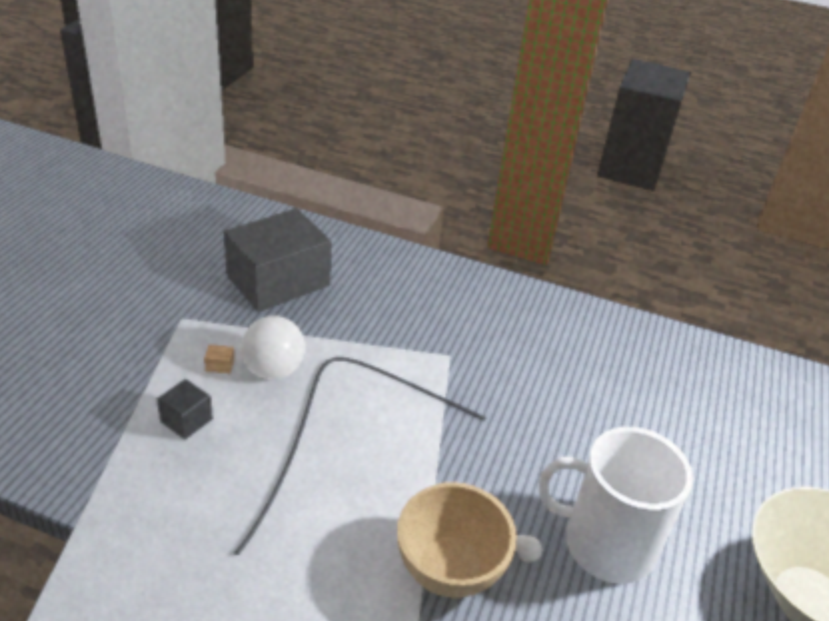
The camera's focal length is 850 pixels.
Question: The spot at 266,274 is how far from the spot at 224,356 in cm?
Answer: 11cm

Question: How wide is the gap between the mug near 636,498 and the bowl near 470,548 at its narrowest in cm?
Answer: 4cm

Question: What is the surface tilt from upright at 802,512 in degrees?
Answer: 30 deg

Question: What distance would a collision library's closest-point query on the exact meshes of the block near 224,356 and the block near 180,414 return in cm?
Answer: 5cm

